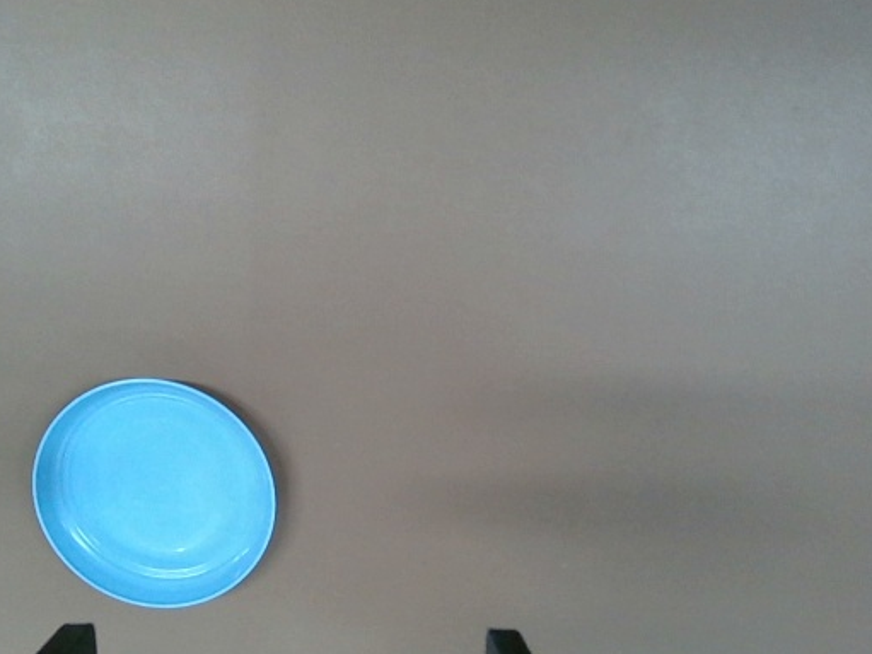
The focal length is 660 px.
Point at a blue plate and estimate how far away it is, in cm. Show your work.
Location: (152, 478)
Edge pixels: (67, 406), (240, 579)
Size in pixels = sqrt((240 - 67)**2 + (579 - 406)**2) = 245 px
Physical size ~ 19.7 cm
Depth = focal length * physical size / size in pixels = 660 * 19.7 / 245 = 53.1 cm
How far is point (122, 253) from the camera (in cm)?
50.7
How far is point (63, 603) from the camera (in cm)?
58.4
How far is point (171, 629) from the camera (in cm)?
58.7
